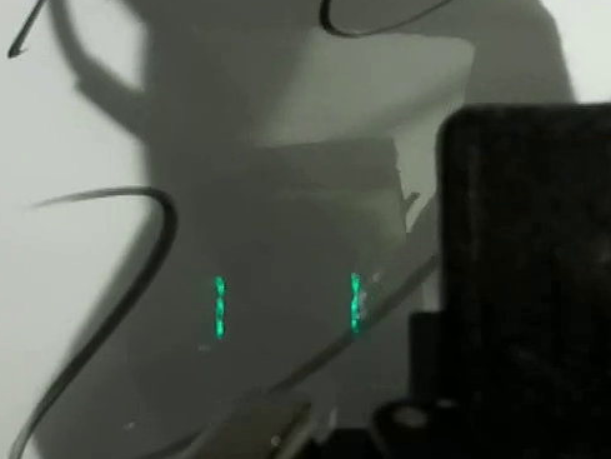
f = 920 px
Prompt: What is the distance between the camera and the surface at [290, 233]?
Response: 31 cm

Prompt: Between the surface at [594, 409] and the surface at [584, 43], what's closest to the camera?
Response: the surface at [594, 409]

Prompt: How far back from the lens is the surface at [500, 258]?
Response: 17 cm

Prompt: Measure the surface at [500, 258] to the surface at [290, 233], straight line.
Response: 15 cm

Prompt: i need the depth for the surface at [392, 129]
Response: 31 cm

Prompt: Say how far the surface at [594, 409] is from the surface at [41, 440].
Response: 21 cm

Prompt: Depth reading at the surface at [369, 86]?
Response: 32 cm

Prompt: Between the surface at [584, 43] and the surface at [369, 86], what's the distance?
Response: 8 cm

